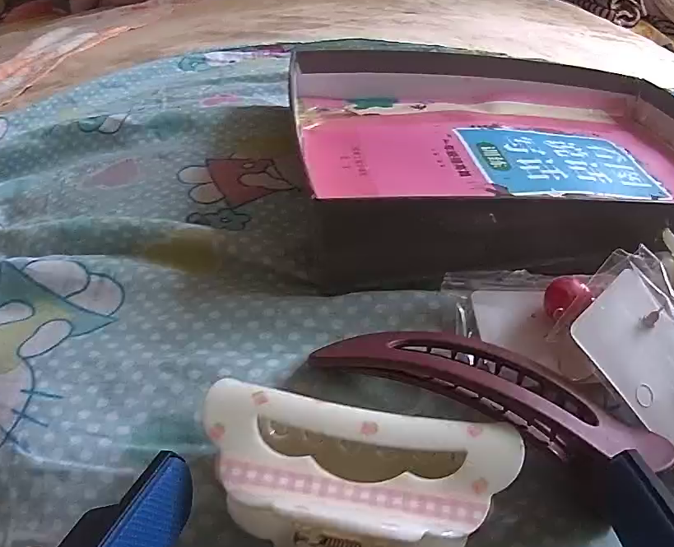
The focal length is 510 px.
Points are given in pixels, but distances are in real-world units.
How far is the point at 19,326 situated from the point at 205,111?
19.7 centimetres

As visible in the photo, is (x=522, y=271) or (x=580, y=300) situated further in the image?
(x=522, y=271)

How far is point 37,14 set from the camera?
4.306 feet

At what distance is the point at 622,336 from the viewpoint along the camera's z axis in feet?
0.442

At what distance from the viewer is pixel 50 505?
0.113 m

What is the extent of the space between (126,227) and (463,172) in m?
0.173

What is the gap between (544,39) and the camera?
678mm

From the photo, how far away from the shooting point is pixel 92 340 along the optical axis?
161 mm

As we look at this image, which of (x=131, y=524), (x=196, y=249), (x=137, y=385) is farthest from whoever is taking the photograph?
(x=196, y=249)

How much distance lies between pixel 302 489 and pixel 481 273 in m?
0.110

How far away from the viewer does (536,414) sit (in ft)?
0.385

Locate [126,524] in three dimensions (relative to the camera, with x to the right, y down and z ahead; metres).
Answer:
(-0.040, 0.044, 0.078)

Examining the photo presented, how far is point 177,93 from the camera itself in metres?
0.386

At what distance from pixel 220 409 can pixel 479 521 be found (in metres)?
0.064

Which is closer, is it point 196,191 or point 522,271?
point 522,271

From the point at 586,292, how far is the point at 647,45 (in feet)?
3.241

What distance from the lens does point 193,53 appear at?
45.3 cm

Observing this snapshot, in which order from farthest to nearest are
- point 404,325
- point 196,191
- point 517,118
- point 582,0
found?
point 582,0
point 517,118
point 196,191
point 404,325

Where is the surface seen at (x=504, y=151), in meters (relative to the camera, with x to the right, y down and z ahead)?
(0.098, -0.074, 0.284)

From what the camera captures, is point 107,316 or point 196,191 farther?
point 196,191

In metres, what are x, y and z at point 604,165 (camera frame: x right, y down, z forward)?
(0.165, -0.071, 0.282)

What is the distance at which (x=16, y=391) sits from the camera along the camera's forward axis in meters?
0.140

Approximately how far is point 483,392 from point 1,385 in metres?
0.154
